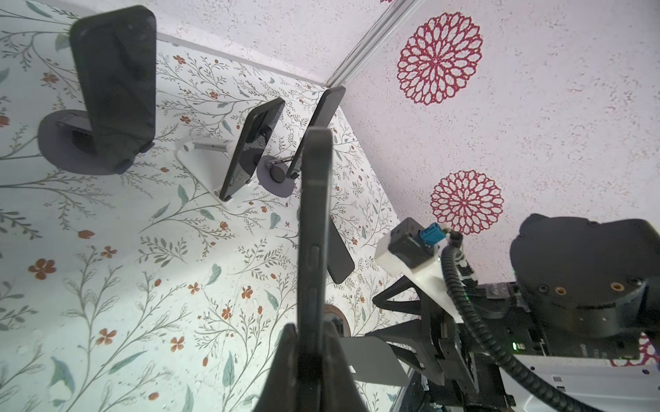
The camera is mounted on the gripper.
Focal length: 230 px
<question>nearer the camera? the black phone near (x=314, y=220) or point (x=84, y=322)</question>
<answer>black phone near (x=314, y=220)</answer>
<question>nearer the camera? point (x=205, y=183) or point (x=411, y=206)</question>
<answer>point (x=205, y=183)</answer>
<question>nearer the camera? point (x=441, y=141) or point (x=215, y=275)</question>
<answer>point (x=215, y=275)</answer>
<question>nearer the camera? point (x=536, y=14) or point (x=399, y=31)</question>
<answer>point (x=536, y=14)</answer>
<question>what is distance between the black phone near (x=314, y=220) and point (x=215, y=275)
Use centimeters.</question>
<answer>28.0</answer>
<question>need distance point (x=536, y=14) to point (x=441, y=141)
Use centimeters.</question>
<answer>29.4</answer>
